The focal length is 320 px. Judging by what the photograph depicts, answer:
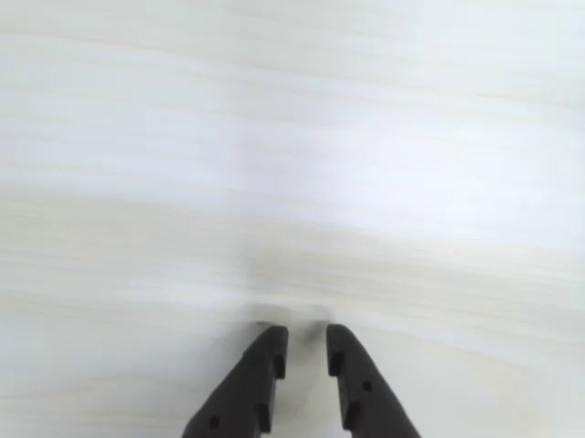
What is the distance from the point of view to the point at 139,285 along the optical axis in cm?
11.9

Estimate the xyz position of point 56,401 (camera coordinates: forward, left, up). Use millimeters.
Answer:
(120, 80, -62)

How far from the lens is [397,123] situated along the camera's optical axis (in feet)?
0.38

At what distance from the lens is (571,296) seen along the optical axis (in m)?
0.12

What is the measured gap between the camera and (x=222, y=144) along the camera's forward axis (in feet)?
0.38

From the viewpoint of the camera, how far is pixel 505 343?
121 mm

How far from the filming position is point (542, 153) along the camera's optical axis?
11.9cm

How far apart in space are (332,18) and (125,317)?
13.4 cm

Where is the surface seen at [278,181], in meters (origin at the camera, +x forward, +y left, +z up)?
(0.118, -0.004, 0.022)

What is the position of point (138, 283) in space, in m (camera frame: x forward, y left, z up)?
(0.119, 0.048, -0.016)

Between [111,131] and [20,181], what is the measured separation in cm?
3.8

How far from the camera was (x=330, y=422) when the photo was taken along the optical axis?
12.3 cm

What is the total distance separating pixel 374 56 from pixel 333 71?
0.02 m

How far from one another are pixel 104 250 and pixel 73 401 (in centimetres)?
5.9

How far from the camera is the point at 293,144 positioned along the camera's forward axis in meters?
0.12

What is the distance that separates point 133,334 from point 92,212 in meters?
0.05

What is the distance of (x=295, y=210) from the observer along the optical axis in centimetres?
11.8

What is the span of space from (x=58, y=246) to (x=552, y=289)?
0.19m
